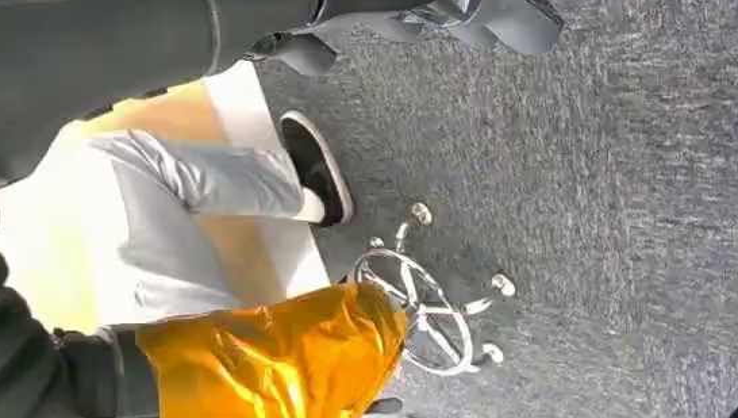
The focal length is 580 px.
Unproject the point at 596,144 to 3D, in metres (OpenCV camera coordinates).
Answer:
(0.344, -0.098, 0.851)

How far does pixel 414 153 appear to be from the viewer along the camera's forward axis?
1181 millimetres

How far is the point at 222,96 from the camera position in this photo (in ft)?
4.851

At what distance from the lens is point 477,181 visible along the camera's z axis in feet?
3.574

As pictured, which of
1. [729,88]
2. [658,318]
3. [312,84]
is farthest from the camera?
[312,84]

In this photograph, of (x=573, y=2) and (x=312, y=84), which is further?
(x=312, y=84)

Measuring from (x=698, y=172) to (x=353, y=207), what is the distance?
0.864m

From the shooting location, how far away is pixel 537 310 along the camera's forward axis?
116.1 centimetres

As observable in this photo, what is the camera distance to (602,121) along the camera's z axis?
825 mm

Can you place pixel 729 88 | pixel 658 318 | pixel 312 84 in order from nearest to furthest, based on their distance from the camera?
pixel 729 88, pixel 658 318, pixel 312 84

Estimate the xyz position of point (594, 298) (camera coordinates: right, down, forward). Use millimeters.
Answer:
(406, 161, 1027)

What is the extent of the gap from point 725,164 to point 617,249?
248mm

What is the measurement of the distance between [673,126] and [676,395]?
20.93 inches

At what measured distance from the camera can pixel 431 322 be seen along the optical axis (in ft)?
4.607

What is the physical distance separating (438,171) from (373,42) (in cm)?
28.2

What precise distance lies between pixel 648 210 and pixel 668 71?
0.225 meters

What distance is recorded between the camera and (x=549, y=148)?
92.2 cm

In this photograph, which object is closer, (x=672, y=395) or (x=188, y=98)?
(x=672, y=395)

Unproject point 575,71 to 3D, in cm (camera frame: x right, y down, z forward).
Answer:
(29.9, -20.0, 81.4)

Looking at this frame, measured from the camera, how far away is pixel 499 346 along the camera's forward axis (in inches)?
52.14

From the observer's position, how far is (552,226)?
1009 millimetres

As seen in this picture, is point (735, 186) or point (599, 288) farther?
point (599, 288)

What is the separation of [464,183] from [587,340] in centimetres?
38.3
